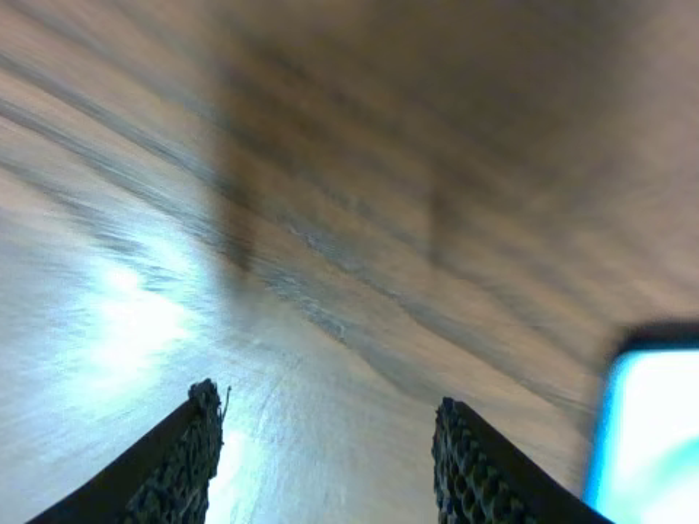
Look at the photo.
Q: What's the sideways correction so the jaws line up with the phone?
A: 11.2cm to the right
Q: What forward distance along the approach axis separates the fingertips from the phone?
A: 3.2cm
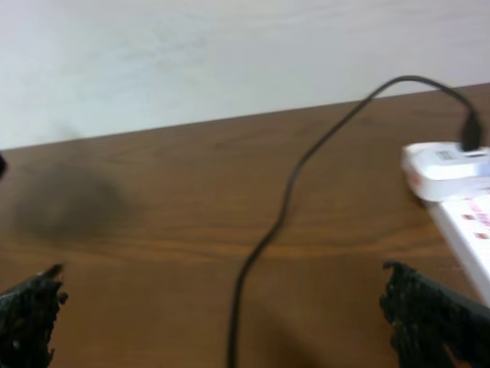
Q: What's the sideways correction so the jaws line up with the white adapter located at (488,221)?
A: 22.2cm to the right
Q: What forward distance along the approach axis separates the fingertips from the white adapter located at (488,221)?
A: 15.8cm
